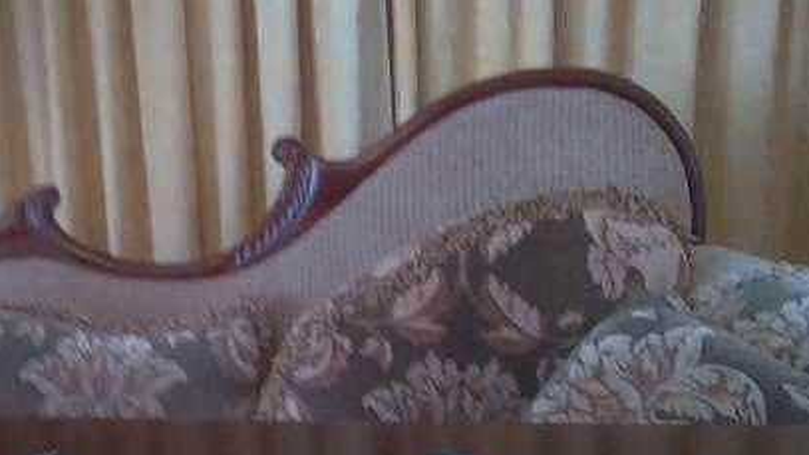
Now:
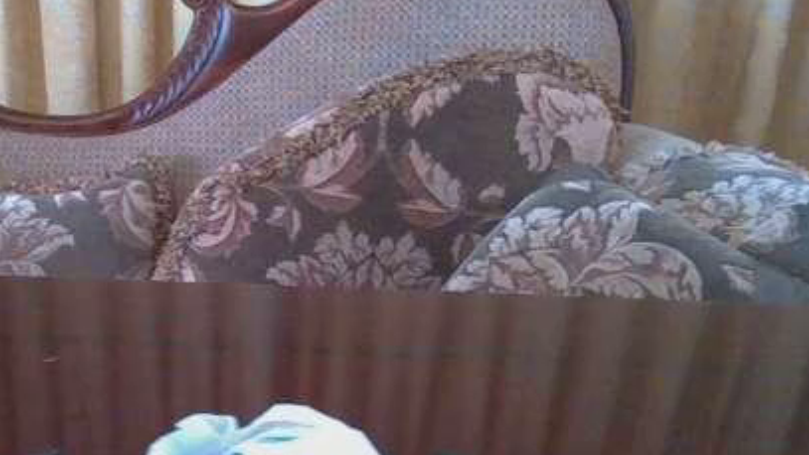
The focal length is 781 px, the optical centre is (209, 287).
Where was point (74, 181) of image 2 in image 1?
[183, 322]
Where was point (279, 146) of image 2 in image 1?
[368, 284]
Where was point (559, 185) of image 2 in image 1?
[627, 314]
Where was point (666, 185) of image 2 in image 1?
[738, 307]
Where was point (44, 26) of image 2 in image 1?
[150, 183]
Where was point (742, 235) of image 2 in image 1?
out of view
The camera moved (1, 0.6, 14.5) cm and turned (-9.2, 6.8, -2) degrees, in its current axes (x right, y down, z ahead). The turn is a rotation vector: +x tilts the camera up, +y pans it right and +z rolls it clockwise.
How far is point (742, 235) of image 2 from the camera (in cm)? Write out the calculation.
Same point in image 1: out of view, so can't triangulate
Depth ≈ 87.5 cm
